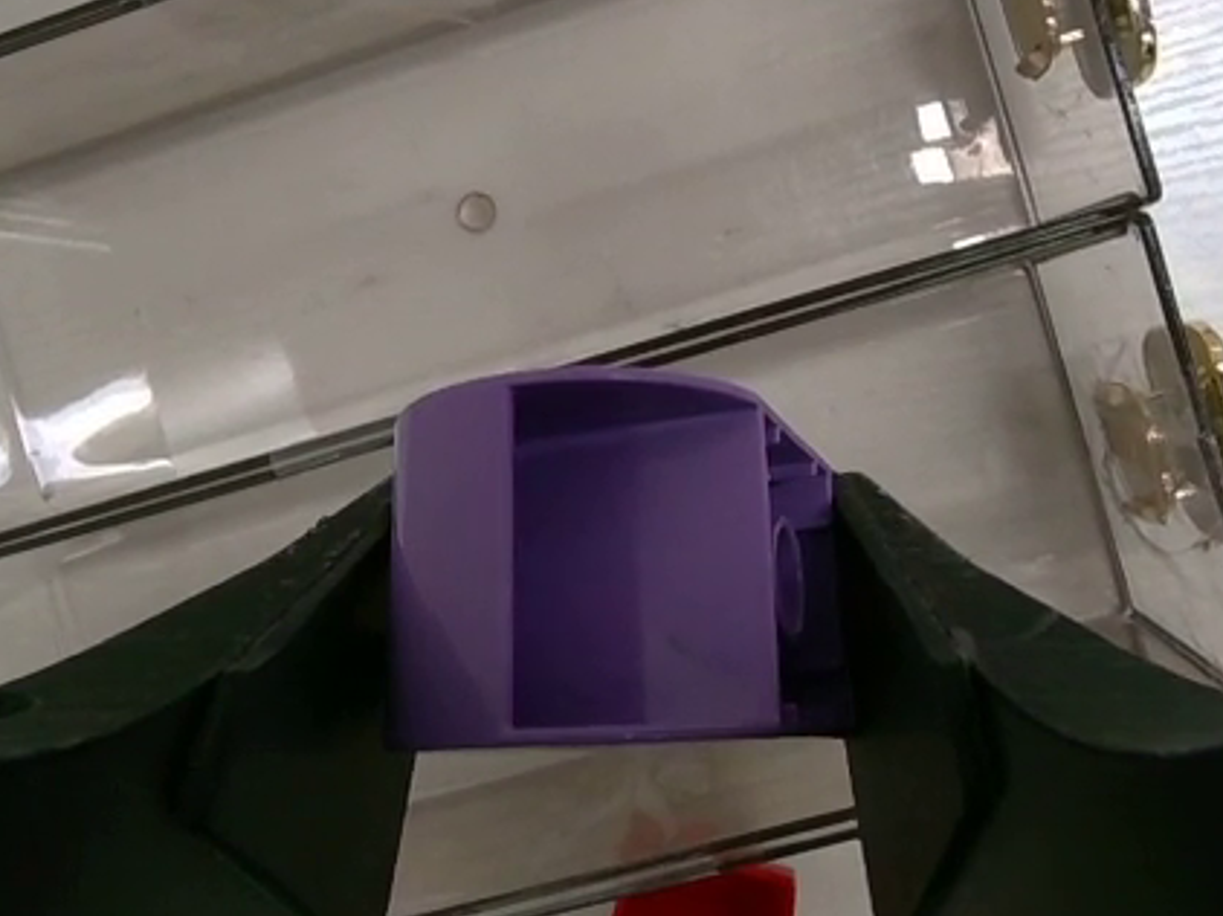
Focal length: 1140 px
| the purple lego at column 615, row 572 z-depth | 0.108 m |
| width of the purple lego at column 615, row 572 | 0.034 m |
